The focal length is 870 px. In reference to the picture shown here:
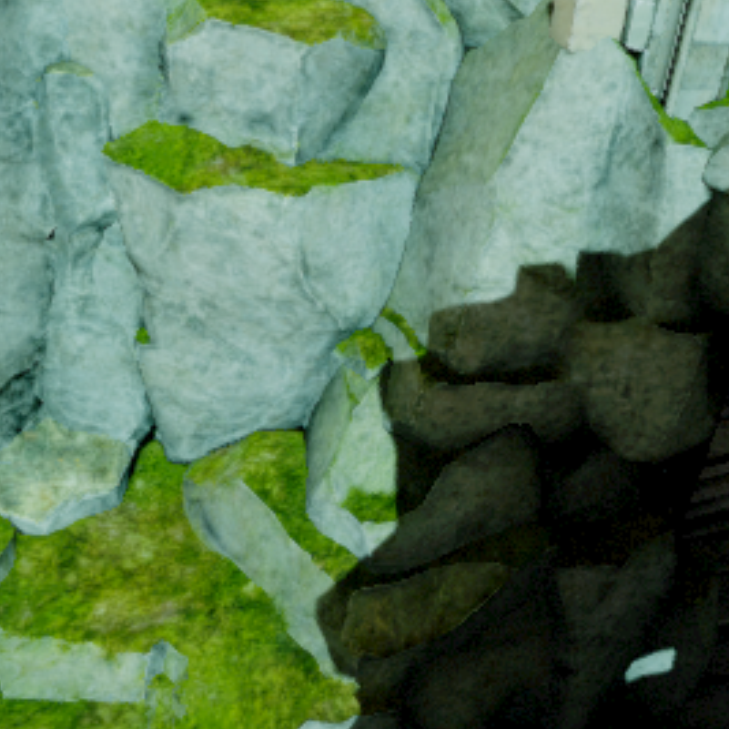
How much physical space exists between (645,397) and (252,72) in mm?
4580

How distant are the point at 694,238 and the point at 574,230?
41.5 inches

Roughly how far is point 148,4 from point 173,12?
0.68 feet

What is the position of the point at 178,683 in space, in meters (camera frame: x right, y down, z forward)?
(-1.43, 2.56, 8.22)

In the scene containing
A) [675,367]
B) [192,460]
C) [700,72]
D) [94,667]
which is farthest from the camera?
[192,460]

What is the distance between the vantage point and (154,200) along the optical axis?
782cm

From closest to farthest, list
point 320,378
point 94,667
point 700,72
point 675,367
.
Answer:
point 700,72 → point 675,367 → point 94,667 → point 320,378

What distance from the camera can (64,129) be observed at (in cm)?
800

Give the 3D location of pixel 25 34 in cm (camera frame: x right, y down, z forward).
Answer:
(-276, -281, 761)

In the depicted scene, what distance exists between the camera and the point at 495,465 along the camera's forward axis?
26.8 feet

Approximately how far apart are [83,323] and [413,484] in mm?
3496

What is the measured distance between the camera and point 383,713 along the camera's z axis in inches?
330

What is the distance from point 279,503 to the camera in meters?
8.67

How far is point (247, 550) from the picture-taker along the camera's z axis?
887cm

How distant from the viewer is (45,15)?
7.65m

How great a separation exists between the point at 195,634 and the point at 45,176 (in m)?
4.22

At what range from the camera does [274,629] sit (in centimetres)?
856

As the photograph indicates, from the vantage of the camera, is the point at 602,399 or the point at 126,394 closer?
the point at 602,399

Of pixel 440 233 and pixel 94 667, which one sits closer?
pixel 440 233

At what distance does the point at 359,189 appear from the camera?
25.4ft

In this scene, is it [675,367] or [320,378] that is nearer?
[675,367]

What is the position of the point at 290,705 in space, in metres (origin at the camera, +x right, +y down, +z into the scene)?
(-0.52, 2.81, 8.24)

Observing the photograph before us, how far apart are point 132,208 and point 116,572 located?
10.7 feet
